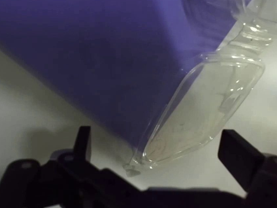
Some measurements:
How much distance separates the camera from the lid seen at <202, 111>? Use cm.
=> 33.3cm
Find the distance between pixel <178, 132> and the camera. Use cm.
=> 31.1cm
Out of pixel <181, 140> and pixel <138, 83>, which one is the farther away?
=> pixel <181, 140>
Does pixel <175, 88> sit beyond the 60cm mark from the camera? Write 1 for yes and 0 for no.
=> 0
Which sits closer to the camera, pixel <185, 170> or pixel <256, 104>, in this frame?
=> pixel <185, 170>
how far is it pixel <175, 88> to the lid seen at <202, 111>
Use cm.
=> 8.1cm
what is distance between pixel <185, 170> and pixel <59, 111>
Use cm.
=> 25.2cm
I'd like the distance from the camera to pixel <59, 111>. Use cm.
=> 17.5cm
